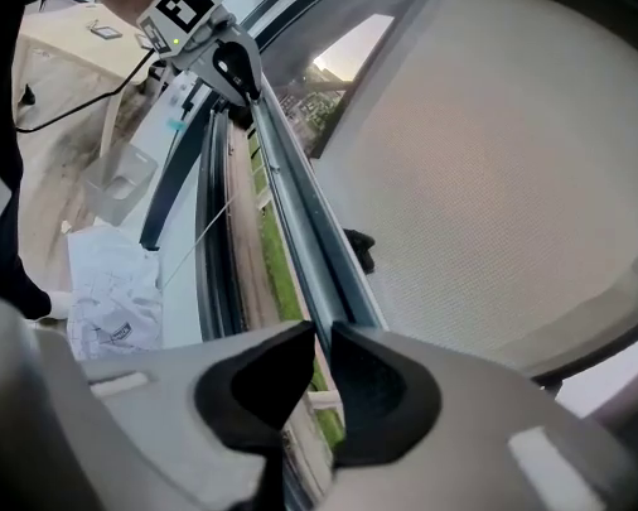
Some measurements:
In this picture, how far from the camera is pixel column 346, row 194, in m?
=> 0.542 metres
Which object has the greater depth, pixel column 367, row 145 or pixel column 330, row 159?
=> pixel column 330, row 159
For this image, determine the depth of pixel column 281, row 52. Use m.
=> 0.303 metres
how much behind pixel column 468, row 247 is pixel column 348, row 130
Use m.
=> 0.205 metres
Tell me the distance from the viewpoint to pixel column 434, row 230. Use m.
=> 0.348 metres
